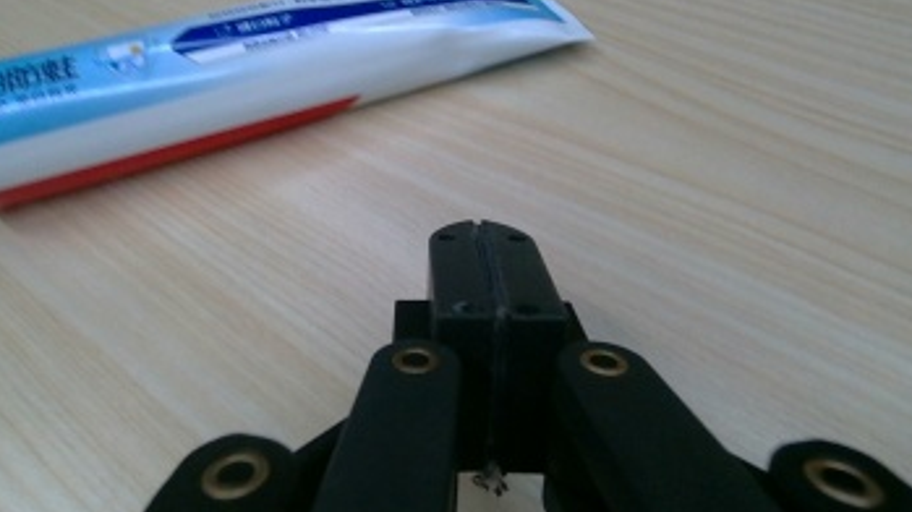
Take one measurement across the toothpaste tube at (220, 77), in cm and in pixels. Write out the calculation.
True size ≈ 3.5 cm
Edge pixels: (206, 17), (235, 142)
Size in pixels = √((235 − 206)² + (142 − 17)²) = 128 px
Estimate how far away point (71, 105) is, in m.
0.144
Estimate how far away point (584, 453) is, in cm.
6.1
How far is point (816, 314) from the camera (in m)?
0.130
